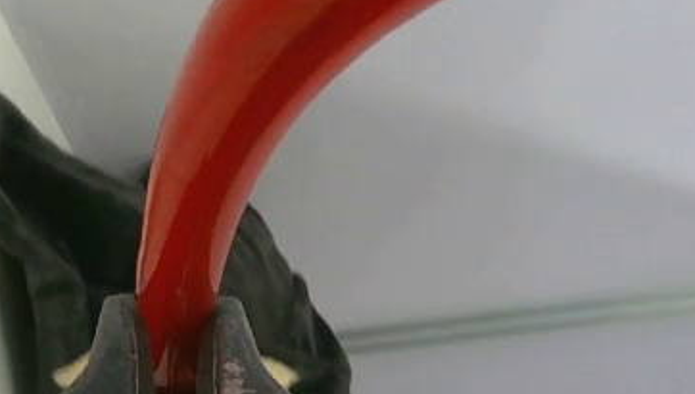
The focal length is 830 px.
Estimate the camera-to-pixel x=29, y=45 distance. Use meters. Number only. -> 0.672
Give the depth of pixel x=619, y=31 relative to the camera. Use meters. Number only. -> 0.777
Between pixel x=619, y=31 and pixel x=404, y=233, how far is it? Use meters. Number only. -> 0.317
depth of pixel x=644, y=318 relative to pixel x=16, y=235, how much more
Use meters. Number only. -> 0.597
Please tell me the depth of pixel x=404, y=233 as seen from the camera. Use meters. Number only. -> 0.970
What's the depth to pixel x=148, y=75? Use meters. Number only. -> 0.737
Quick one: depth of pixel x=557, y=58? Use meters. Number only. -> 0.792
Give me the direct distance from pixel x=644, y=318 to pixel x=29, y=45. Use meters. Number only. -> 0.811
